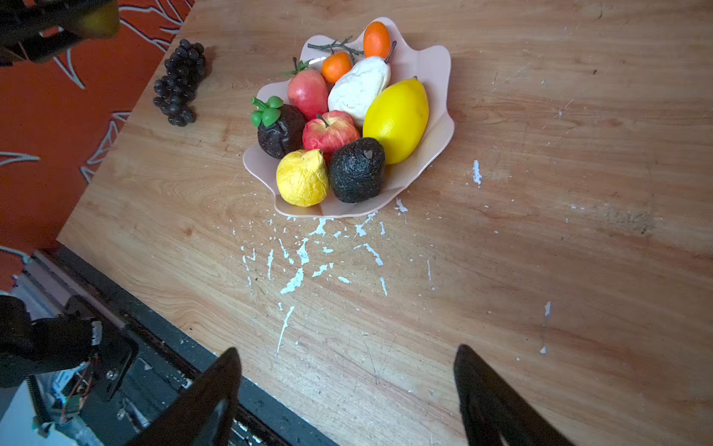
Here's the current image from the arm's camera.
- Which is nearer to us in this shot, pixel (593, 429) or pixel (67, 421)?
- Pretty sure it's pixel (593, 429).
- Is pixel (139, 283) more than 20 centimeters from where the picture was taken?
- Yes
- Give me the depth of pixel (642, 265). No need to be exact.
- The camera is 21 centimeters from pixel (642, 265).
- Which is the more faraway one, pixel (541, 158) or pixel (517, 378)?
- Pixel (541, 158) is deeper.
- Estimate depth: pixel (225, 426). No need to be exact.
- Close to 8 centimeters.
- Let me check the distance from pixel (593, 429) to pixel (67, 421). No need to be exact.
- Around 61 centimeters, point to point.
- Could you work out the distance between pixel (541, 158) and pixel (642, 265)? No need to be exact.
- About 12 centimeters, straight-line.
